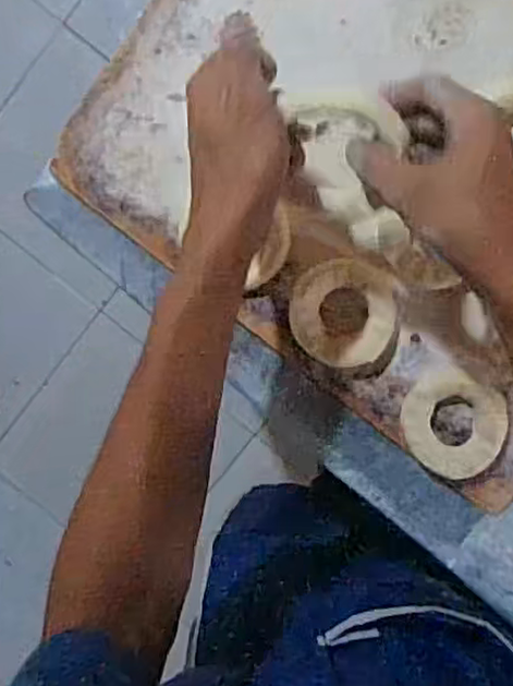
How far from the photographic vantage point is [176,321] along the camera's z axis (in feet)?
1.277

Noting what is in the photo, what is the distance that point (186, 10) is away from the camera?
0.524m

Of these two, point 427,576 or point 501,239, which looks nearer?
point 501,239

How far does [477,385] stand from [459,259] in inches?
6.52

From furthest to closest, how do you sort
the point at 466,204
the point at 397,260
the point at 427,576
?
the point at 427,576 > the point at 397,260 > the point at 466,204

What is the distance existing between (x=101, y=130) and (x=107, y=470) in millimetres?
266

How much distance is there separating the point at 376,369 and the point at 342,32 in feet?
0.789

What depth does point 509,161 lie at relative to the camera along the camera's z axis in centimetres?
39.0

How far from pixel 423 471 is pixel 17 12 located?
144.7 centimetres

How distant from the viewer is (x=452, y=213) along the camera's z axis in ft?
1.221

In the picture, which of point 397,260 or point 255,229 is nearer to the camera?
point 255,229

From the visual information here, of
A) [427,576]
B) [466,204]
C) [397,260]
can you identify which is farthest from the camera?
[427,576]

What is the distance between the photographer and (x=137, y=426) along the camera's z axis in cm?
39.0

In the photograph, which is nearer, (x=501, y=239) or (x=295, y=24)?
(x=501, y=239)

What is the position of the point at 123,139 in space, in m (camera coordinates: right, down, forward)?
(-0.096, -0.147, 0.535)

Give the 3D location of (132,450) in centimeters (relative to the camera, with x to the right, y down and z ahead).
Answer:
(-6.6, 5.8, 39.0)

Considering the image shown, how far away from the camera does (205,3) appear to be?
522 millimetres

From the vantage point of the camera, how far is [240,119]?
390mm

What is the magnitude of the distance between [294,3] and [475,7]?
126 millimetres

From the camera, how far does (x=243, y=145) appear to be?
1.276 ft

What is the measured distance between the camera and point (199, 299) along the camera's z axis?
390 millimetres

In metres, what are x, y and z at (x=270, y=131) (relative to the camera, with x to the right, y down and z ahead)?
(0.008, -0.113, 0.391)

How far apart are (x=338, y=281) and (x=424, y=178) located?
0.144 metres
